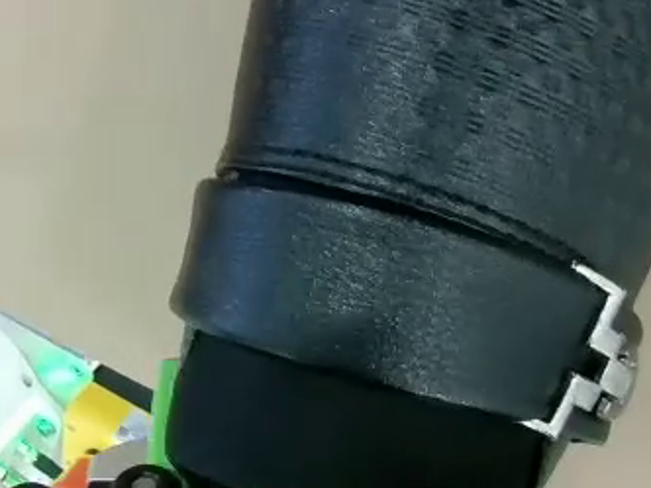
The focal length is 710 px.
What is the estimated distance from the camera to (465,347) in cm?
9.4

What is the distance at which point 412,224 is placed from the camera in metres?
0.088

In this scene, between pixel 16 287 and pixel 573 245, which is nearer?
pixel 573 245

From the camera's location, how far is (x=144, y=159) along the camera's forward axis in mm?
205

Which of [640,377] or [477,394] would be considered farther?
[640,377]

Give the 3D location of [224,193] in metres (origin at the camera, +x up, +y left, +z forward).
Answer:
(0.007, 0.014, 0.095)

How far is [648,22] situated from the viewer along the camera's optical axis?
9.7 centimetres

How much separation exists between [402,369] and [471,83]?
0.039 m

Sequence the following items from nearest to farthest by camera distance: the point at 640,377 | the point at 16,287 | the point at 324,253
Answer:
the point at 324,253 → the point at 640,377 → the point at 16,287

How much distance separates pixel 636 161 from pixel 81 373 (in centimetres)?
47.8

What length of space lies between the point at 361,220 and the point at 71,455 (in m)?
0.452

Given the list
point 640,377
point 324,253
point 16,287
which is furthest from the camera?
point 16,287

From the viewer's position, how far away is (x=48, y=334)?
10.70 inches

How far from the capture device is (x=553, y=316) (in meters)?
0.098

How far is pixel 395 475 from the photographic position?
99 millimetres

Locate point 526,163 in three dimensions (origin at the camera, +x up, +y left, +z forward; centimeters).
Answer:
(1.1, -2.8, 9.4)

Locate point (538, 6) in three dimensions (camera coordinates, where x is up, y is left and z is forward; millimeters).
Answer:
(33, -31, 94)

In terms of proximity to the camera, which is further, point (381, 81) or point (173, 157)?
point (173, 157)

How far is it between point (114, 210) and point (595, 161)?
0.532 ft

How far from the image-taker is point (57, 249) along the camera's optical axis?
0.791 ft

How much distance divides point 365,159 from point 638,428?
152 millimetres

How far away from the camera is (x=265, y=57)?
9.6 centimetres
